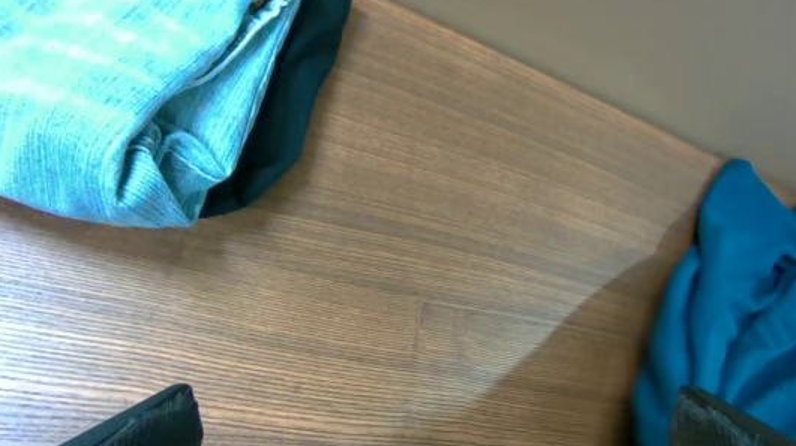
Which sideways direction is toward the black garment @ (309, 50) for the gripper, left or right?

Left

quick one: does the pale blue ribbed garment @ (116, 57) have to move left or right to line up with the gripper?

Right

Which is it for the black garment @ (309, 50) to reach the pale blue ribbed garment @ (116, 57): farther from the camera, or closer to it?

Closer

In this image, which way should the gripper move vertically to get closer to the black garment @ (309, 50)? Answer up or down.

Up

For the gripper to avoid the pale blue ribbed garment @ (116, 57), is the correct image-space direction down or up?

Down

